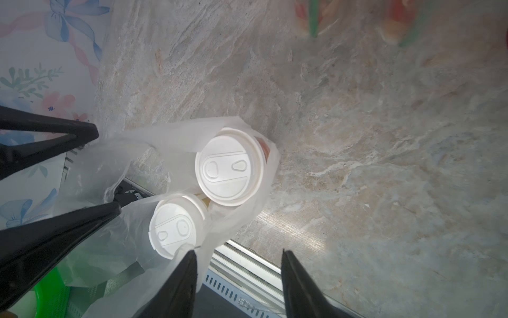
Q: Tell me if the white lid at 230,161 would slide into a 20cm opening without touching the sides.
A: Yes
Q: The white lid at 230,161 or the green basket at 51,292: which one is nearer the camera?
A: The white lid
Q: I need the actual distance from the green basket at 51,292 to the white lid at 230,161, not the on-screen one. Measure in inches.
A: 28.1in
